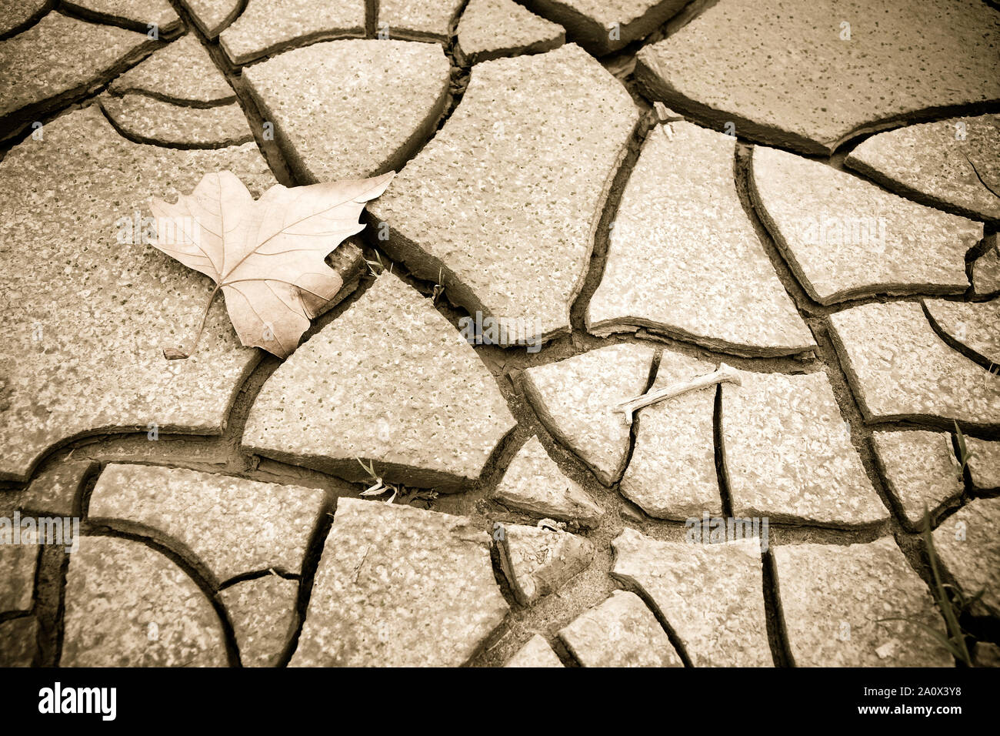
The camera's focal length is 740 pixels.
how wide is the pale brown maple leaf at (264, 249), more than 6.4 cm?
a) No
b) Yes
b
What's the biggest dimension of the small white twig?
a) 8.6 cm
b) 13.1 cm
a
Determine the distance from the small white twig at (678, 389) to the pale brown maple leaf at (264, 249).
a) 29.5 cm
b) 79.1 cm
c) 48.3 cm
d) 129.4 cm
a
